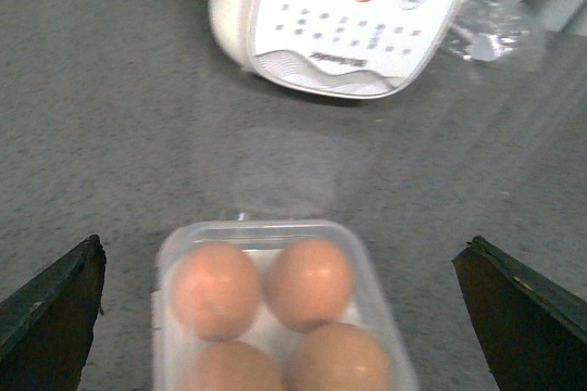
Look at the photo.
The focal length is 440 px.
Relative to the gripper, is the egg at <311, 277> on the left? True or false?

False.

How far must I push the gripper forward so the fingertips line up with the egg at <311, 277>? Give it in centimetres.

Approx. 6.5 centimeters.

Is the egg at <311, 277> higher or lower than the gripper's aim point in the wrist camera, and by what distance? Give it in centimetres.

Down by 7.3 centimeters.

